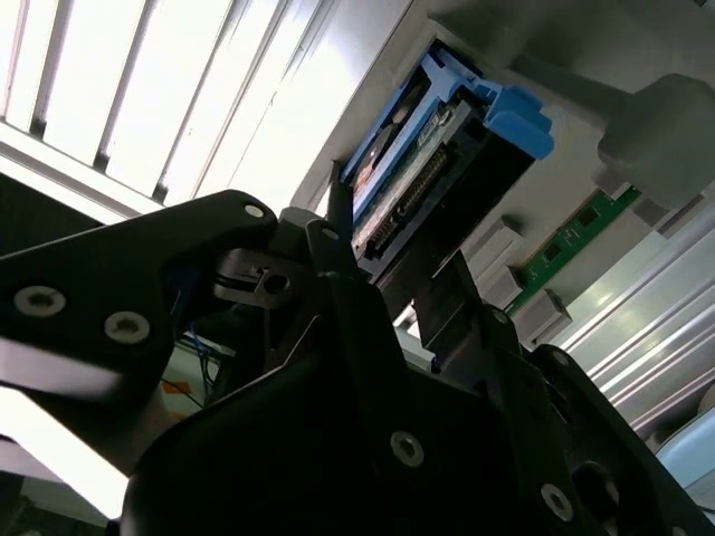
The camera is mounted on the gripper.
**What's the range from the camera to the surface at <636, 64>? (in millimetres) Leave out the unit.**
233

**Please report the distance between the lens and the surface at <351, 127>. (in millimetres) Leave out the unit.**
257

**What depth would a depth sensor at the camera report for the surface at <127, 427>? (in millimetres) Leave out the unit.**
65

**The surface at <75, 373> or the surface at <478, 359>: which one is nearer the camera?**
surface at <75, 373>

